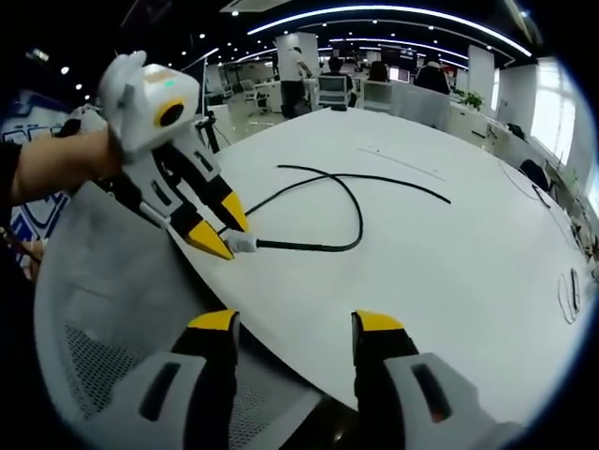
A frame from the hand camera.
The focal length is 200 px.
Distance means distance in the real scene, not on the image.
How much distance lies between the point at [175, 102] and the point at [321, 199], point to point?
~34.2 cm
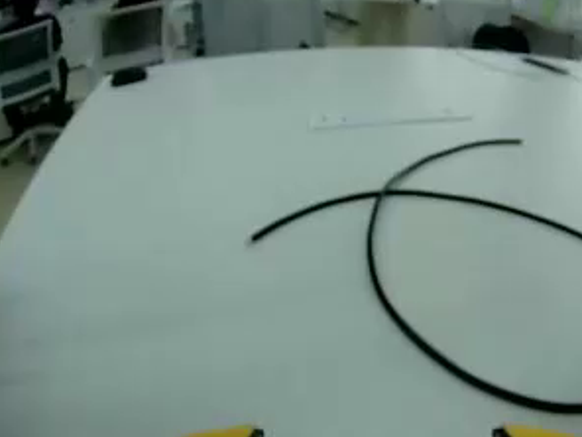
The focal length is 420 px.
How much distance lies between the point at [162, 14] and the point at [400, 388], point to point?
~227.6 cm
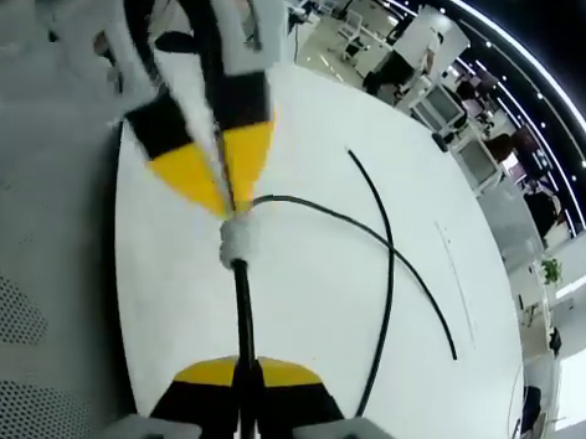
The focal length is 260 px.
How much distance lies between the point at [195, 354] and the point at [448, 308], point to point?
~42.2 cm
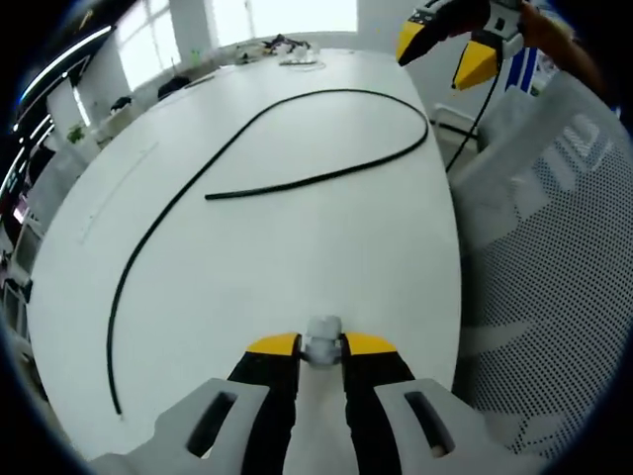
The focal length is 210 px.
How much distance lies between the point at [371, 215] and the point at [270, 251], point to point?
~9.8 cm
